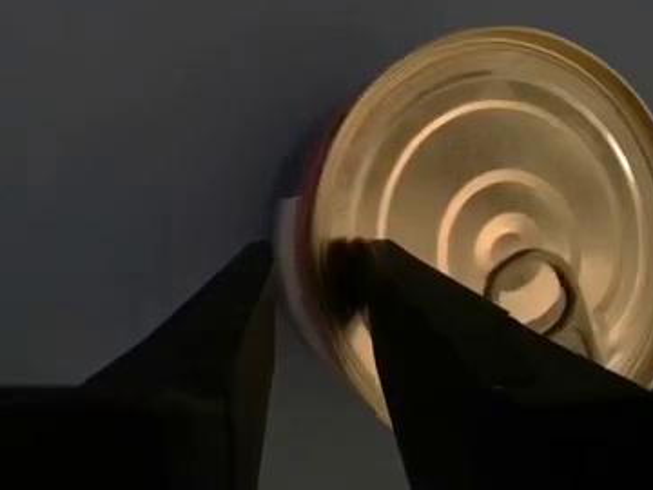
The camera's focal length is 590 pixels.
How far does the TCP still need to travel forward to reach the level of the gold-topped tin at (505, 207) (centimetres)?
1.2 cm forward.

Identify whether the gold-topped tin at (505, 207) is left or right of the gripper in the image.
Right, as far as I can tell.

